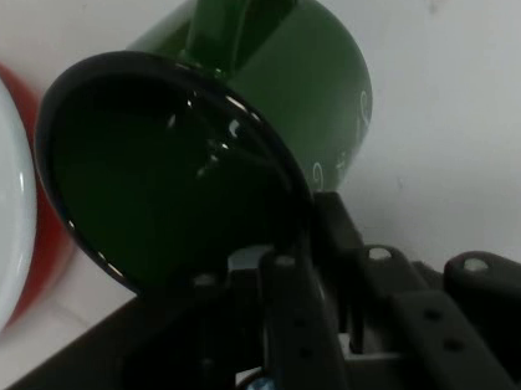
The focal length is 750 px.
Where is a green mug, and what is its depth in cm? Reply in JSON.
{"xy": [187, 145], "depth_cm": 25.4}
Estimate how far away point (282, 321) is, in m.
0.121
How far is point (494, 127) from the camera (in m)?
0.260
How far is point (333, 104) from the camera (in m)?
0.211
